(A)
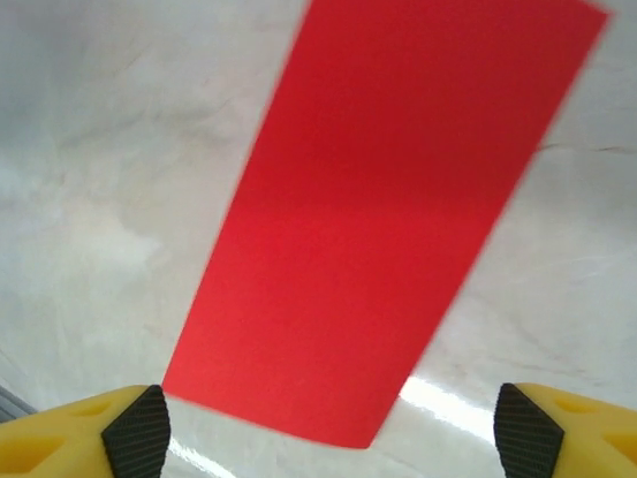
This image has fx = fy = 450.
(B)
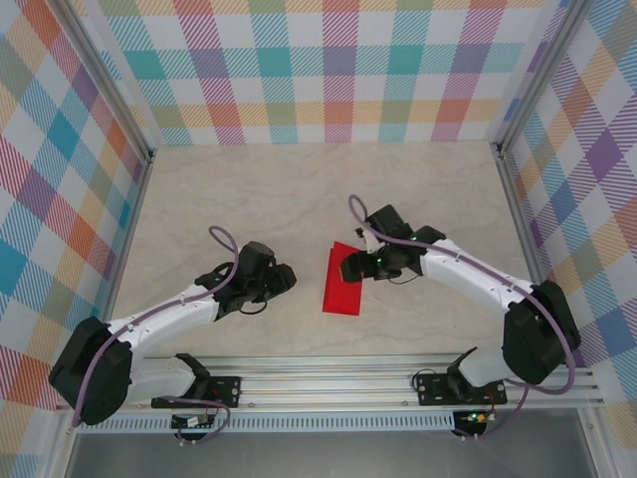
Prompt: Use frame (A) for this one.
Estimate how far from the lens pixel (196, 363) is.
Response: 23 cm

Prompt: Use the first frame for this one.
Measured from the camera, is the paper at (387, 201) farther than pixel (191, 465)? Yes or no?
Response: No

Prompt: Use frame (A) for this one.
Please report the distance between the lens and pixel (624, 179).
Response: 15 cm

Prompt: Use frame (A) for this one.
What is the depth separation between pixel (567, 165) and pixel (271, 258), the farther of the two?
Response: 5 cm

